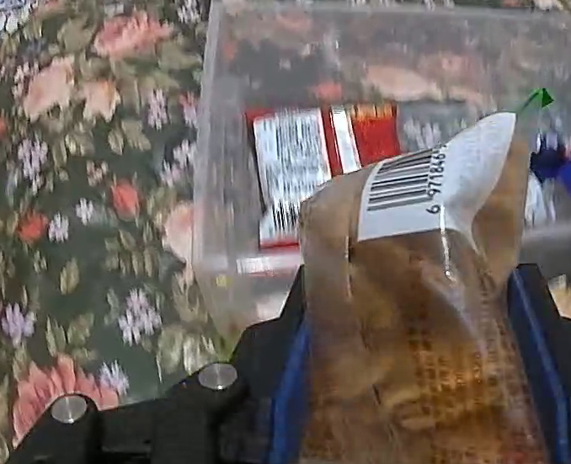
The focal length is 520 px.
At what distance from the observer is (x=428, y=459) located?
90 millimetres

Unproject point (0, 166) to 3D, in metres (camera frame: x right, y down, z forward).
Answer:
(-0.205, -0.035, 0.325)

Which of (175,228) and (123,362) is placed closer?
(123,362)

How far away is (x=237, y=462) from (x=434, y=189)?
0.06 m

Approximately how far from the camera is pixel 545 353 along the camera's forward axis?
3.07 inches

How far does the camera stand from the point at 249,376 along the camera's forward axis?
0.282 ft

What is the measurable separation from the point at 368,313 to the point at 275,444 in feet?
0.11

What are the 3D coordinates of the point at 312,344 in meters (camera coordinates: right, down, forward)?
(0.005, 0.023, 0.106)

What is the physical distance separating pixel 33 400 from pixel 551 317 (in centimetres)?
23.2

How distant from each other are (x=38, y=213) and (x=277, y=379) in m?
0.26

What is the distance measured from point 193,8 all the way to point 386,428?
1.320 ft

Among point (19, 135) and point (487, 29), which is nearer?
point (487, 29)

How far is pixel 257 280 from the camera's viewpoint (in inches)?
7.80

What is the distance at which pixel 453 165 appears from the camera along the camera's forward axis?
9.5 cm

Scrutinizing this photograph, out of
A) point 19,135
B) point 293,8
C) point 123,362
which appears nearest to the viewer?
point 123,362

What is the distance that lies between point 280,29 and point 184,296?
6.12 inches

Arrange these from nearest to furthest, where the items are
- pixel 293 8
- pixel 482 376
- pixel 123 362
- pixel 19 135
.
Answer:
pixel 482 376 < pixel 123 362 < pixel 293 8 < pixel 19 135

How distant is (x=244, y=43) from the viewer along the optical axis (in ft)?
0.94

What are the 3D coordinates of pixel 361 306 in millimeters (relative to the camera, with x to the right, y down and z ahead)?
(14, 14, 96)

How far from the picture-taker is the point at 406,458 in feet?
0.30

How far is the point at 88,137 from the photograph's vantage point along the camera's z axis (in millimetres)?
314

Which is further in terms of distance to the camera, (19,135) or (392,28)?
(19,135)

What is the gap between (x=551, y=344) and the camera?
0.08 metres
